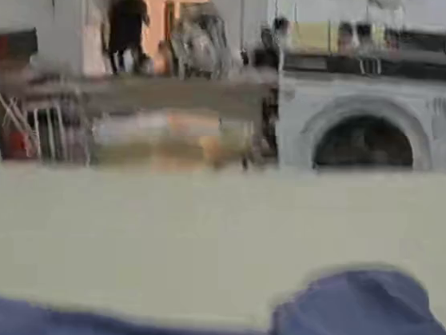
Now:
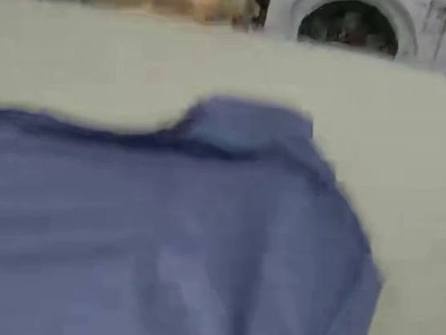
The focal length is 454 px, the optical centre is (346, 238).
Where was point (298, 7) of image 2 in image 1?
[308, 134]
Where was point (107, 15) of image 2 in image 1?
[125, 176]
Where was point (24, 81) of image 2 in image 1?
[57, 264]
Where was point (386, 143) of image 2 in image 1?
out of view
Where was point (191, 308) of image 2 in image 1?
out of view
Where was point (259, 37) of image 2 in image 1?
[284, 176]
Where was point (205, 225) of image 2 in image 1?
out of view
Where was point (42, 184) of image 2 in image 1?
out of view
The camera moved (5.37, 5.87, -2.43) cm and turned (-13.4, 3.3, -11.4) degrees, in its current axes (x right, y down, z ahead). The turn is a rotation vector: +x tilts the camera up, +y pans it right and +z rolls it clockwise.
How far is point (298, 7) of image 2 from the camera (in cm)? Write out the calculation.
Match in image 1: (308, 134)
Lens distortion: too large to triangulate
Depth by eye ≈ 138.8 cm
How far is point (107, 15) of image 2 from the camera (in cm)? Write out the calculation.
Match in image 1: (125, 176)
Lens distortion: too large to triangulate
Depth by eye ≈ 85.6 cm
